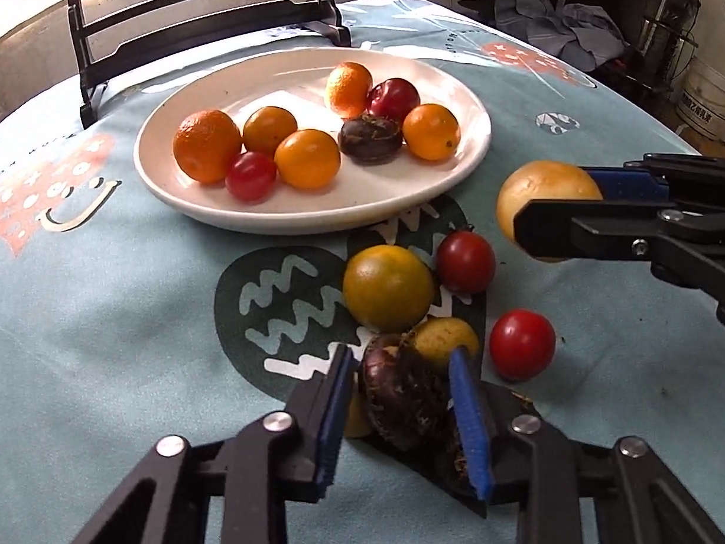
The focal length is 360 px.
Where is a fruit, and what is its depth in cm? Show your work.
Position in the image: (389, 291)
Endpoints: (343, 288), (435, 288)
Size in the image = 435 - 343 = 92 px
True size ≈ 3.9 cm
Depth = focal length · true size / size in the image = 360 · 3.9 / 92 = 15.3 cm
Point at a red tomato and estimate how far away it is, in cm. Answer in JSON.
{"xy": [523, 336], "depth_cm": 14.4}
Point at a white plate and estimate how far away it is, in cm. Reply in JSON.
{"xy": [287, 77], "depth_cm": 30.4}
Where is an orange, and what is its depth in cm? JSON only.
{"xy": [208, 142], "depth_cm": 18.2}
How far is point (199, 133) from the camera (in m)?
0.18
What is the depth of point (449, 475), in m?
0.12
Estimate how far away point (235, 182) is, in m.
0.18
